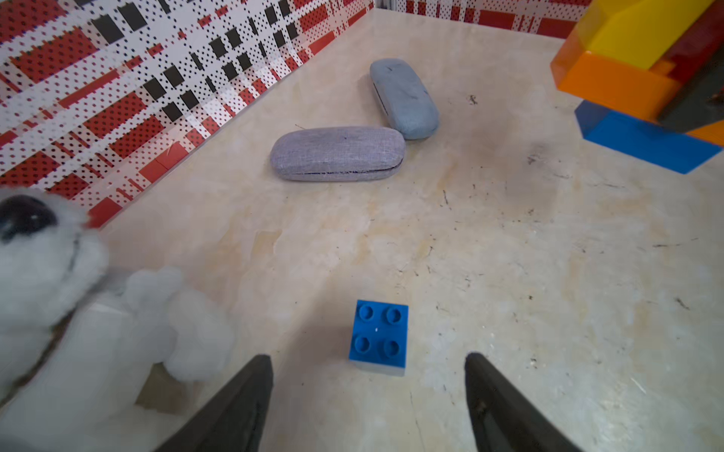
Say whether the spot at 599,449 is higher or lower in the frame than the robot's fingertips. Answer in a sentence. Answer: In the frame, the spot at 599,449 appears lower than the robot's fingertips.
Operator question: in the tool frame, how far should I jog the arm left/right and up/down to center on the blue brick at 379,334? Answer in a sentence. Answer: The in-plane displacement from the gripper axis to the blue brick at 379,334 amounts to 0.8cm to the right and 3.0cm down.
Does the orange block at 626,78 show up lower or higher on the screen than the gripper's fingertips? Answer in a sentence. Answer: In the image, the orange block at 626,78 appears higher than the gripper's fingertips.
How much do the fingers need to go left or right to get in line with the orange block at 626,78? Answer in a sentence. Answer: Taken left-right from the claw, the orange block at 626,78 is located 13.2cm to the right.
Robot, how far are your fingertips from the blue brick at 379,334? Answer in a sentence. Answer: The blue brick at 379,334 is located 5.0cm from the end effector's fingertips.
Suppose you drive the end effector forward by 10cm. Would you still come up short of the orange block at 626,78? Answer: No
